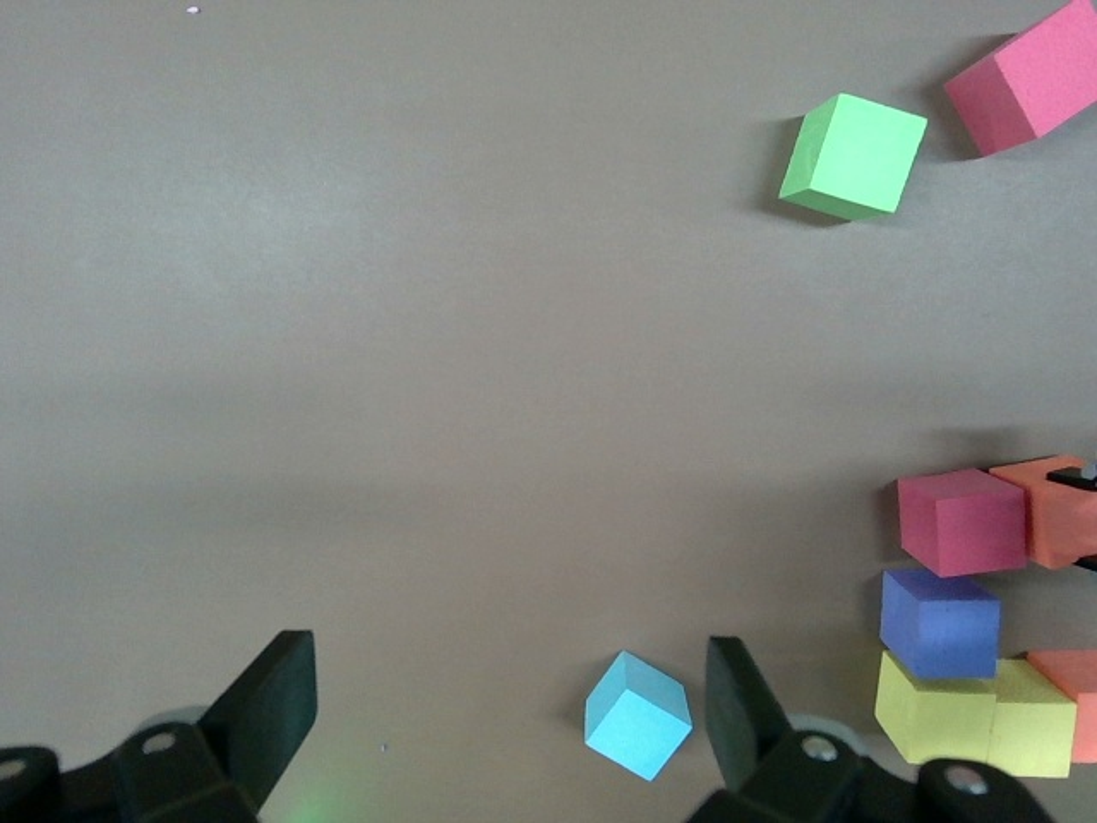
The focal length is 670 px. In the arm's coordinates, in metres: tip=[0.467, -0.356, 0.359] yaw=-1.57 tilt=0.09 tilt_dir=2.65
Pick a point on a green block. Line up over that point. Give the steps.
Green block: pixel (859, 144)
Where the gripper would land: (560, 420)
Error right in the image ≈ 0.198 m
Error up in the image ≈ 0.189 m
Image right, in the arm's axes = (cos(yaw), sin(yaw)) = (cos(-1.57), sin(-1.57)) = (0.001, -1.000)
Image up, in the arm's axes = (-sin(yaw), cos(yaw)) = (1.000, 0.001)
Move = error right * image right + error up * image up = 0.198 * (0.001, -1.000) + 0.189 * (1.000, 0.001) = (0.189, -0.198) m
Goal = tip + move = (0.467, -0.356) + (0.189, -0.198) = (0.656, -0.554) m
Distance to move = sqrt(0.189^2 + (-0.198)^2) = 0.274 m
Lined up before moving (within 0.02 m)? 0.274 >= 0.02, so no
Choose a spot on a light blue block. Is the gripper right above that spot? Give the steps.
Light blue block: pixel (638, 712)
Where the gripper would land: (560, 420)
Error right in the image ≈ 0.058 m
Error up in the image ≈ -0.218 m
Image right, in the arm's axes = (cos(yaw), sin(yaw)) = (cos(-1.57), sin(-1.57)) = (0.001, -1.000)
Image up, in the arm's axes = (-sin(yaw), cos(yaw)) = (1.000, 0.001)
Move = error right * image right + error up * image up = 0.058 * (0.001, -1.000) + (-0.218) * (1.000, 0.001) = (-0.218, -0.058) m
Goal = tip + move = (0.467, -0.356) + (-0.218, -0.058) = (0.249, -0.414) m
Distance to move = sqrt((-0.218)^2 + (-0.058)^2) = 0.226 m
Lined up (within 0.02 m)? 0.226 >= 0.02, so no
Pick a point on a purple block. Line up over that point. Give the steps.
Purple block: pixel (943, 621)
Where the gripper would land: (560, 420)
Error right in the image ≈ 0.279 m
Error up in the image ≈ -0.141 m
Image right, in the arm's axes = (cos(yaw), sin(yaw)) = (cos(-1.57), sin(-1.57)) = (0.001, -1.000)
Image up, in the arm's axes = (-sin(yaw), cos(yaw)) = (1.000, 0.001)
Move = error right * image right + error up * image up = 0.279 * (0.001, -1.000) + (-0.141) * (1.000, 0.001) = (-0.141, -0.279) m
Goal = tip + move = (0.467, -0.356) + (-0.141, -0.279) = (0.326, -0.635) m
Distance to move = sqrt((-0.141)^2 + (-0.279)^2) = 0.313 m
Lined up before moving (within 0.02 m)? 0.313 >= 0.02, so no
